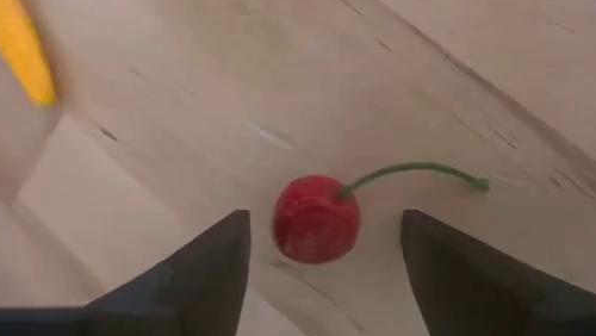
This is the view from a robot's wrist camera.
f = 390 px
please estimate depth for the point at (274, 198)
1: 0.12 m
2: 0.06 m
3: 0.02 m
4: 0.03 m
1

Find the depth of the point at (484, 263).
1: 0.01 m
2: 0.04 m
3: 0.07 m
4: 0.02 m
3

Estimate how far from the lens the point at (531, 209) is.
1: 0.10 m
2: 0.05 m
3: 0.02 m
1

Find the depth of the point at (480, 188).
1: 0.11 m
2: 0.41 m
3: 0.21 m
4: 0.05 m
1

